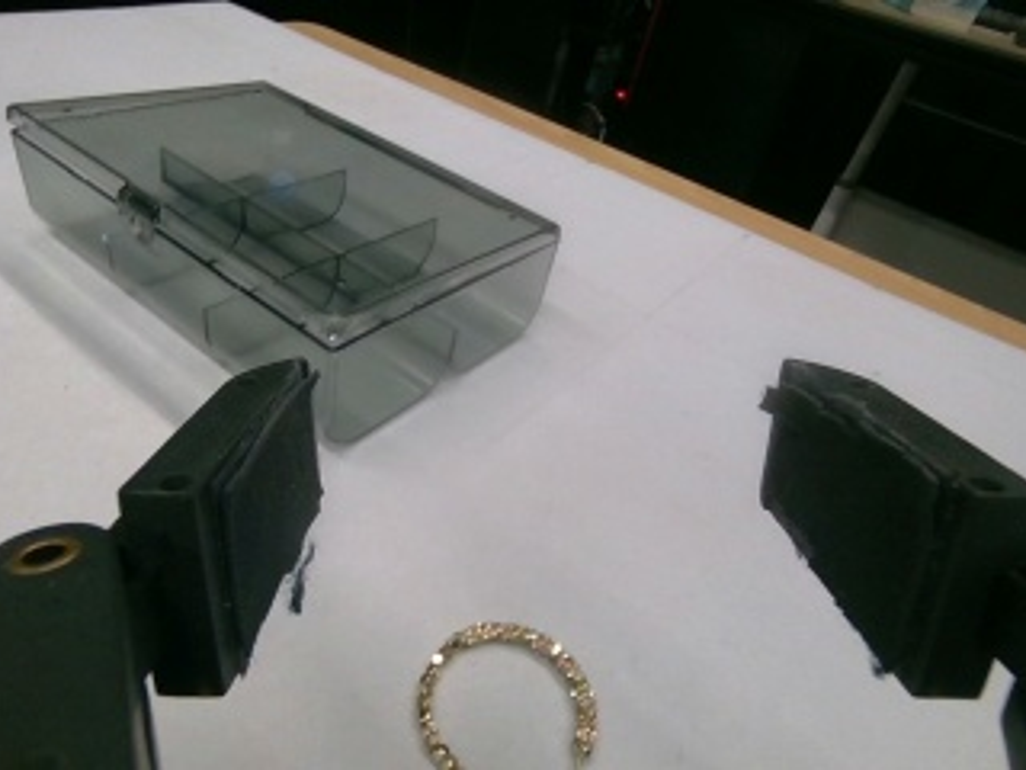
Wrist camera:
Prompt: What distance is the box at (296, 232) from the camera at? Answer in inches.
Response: 12.9 inches

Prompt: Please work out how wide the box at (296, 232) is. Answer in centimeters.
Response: 20.4 centimeters

